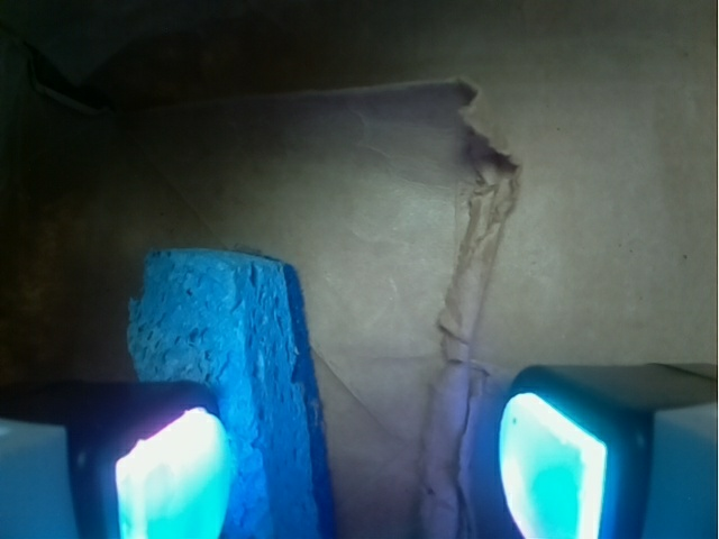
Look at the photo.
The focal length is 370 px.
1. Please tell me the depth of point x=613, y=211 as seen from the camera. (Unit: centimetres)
7.1 centimetres
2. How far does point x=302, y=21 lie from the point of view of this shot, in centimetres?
7.8 centimetres
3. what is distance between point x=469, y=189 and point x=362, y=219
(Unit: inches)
0.9 inches
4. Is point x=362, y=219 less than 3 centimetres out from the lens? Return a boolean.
False
